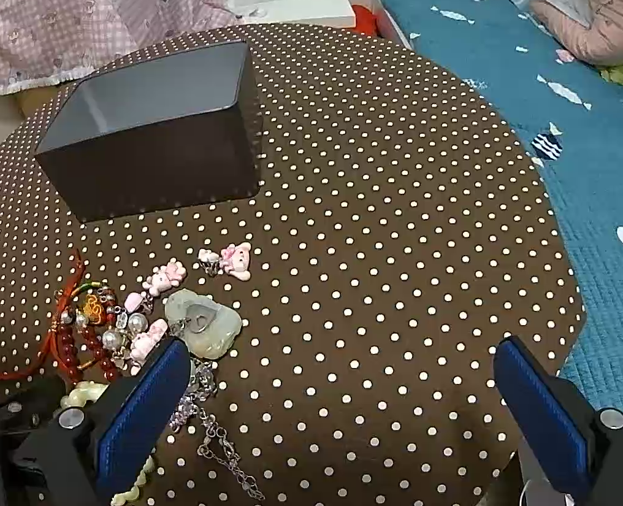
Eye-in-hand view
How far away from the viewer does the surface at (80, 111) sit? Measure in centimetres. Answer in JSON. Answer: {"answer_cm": 20.9}
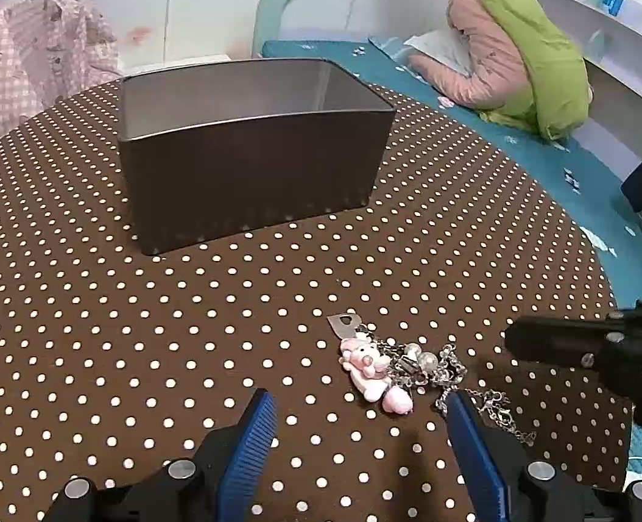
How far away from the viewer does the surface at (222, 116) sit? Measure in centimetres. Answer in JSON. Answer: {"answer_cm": 24.1}
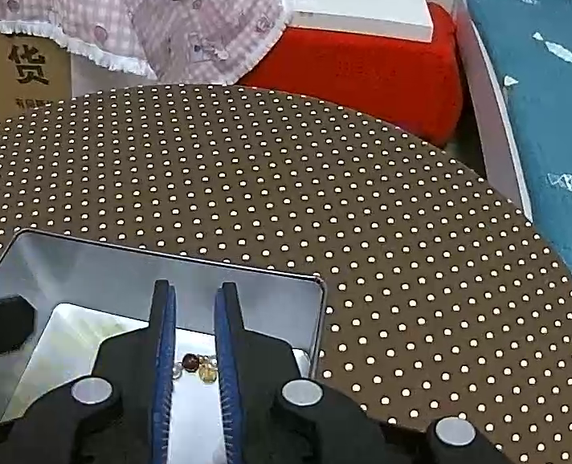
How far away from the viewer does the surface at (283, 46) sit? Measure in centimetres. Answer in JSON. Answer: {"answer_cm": 119.5}
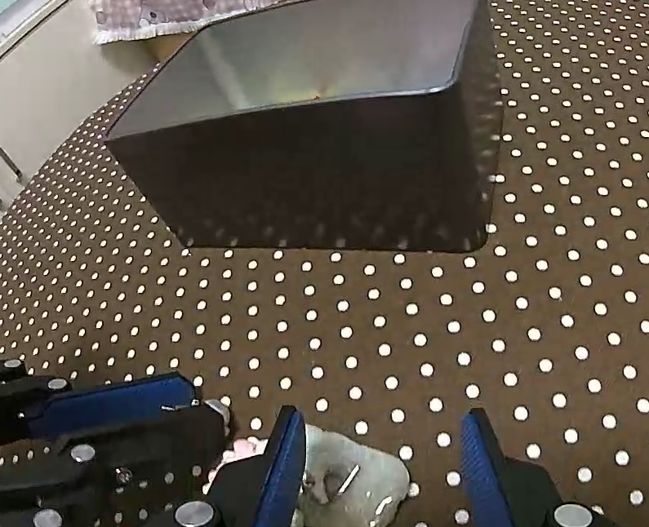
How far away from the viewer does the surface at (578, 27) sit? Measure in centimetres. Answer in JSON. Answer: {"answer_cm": 24.9}
